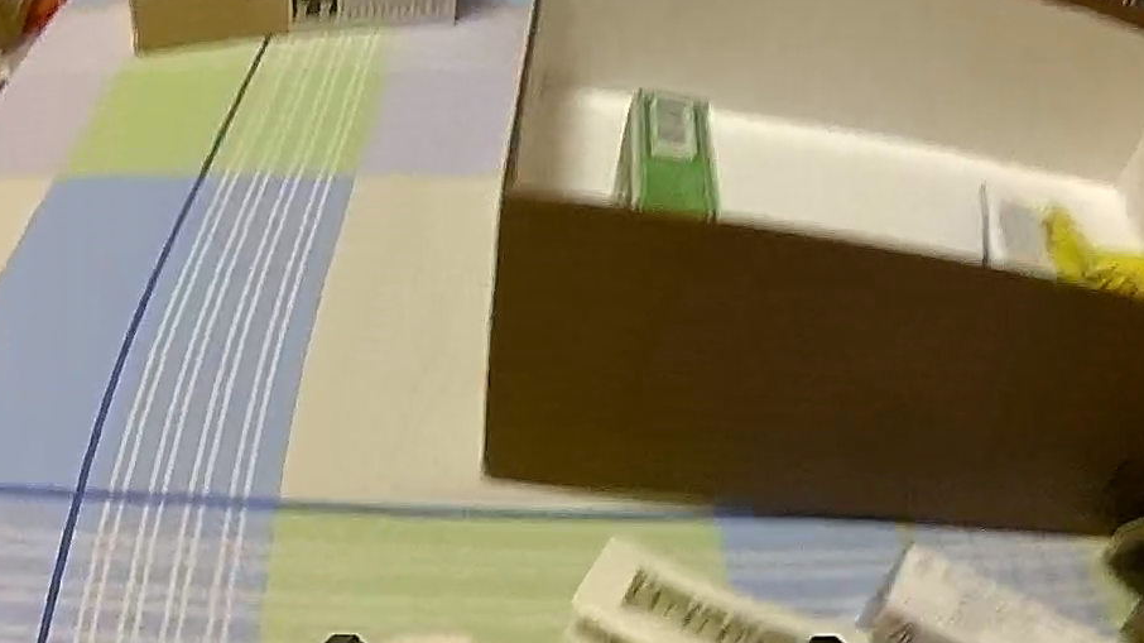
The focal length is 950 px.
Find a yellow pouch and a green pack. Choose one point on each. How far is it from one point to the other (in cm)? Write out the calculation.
Yellow pouch: at (1106, 255), depth ≈ 43.7 cm
Green pack: at (671, 167), depth ≈ 33.8 cm
Difference across the image ≈ 24.0 cm
Depth difference = 43.7 - 33.8 = 9.9 cm
Distance = sqrt(difference across the image^2 + depth difference^2) = sqrt(24.0^2 + 9.9^2) = 26.0 cm
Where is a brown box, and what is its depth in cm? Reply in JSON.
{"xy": [929, 394], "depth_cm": 26.8}
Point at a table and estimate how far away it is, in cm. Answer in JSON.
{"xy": [210, 331], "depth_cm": 33.7}
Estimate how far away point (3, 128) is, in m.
0.397
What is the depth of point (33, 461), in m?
0.291
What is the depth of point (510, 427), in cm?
28.8
